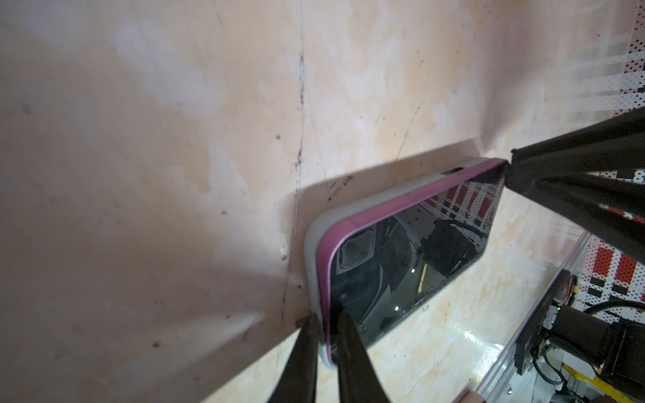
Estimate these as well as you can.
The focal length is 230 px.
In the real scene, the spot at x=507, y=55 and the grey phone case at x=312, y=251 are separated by 7in, point to point.
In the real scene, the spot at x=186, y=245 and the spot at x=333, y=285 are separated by 2in, point to point.
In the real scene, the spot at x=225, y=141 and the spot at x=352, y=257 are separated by 2in, point to point.
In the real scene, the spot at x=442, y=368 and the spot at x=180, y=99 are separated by 10in, point to point.
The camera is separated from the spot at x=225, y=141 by 3in.
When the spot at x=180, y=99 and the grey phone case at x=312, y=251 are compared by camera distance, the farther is the grey phone case at x=312, y=251.
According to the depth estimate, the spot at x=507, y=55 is 6in from the camera.
